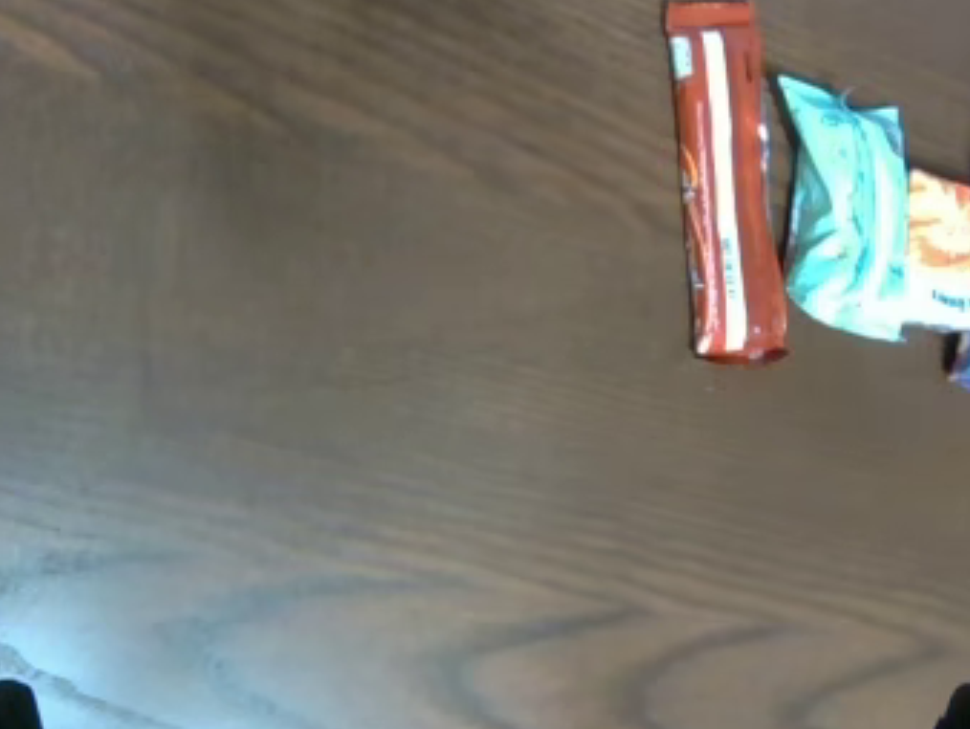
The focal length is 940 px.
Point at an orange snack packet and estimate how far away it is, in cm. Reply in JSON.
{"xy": [738, 291], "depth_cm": 44.7}
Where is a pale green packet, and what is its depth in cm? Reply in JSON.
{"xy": [848, 245], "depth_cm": 45.2}
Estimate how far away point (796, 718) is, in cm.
48.1
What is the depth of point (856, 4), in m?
0.487
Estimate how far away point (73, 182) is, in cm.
36.9
